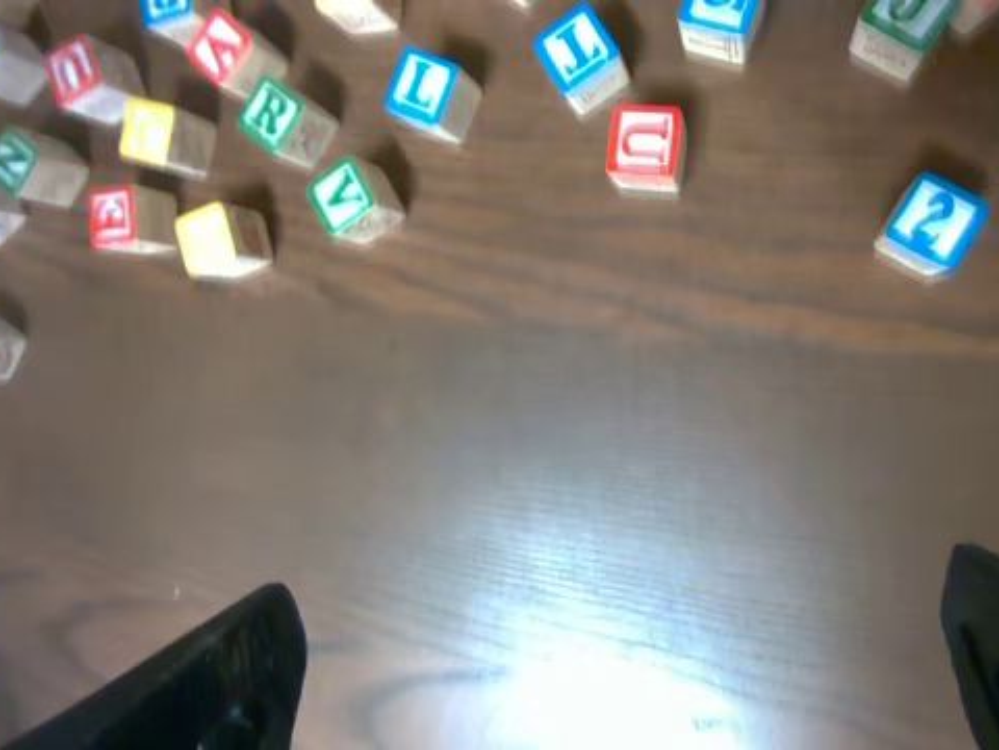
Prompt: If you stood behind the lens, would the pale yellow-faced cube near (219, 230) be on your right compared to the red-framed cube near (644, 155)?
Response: no

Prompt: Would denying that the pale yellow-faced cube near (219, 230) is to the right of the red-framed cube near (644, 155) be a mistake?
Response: no

